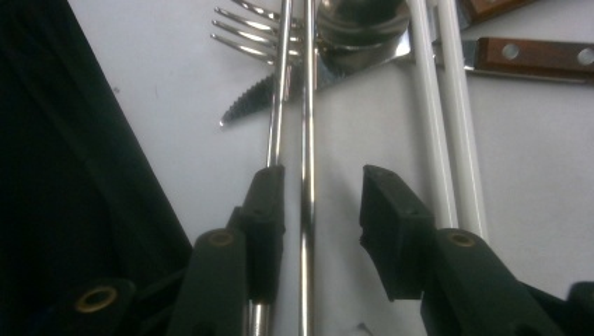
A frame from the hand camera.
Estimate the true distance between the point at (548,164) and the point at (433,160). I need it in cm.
4.4
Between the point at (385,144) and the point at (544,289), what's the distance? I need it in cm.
8.1
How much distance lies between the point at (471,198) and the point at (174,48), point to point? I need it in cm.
14.3
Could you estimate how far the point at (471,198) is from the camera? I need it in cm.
11.9
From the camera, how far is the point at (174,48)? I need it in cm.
14.0
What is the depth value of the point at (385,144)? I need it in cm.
12.7
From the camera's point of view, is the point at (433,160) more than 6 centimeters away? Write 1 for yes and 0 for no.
1
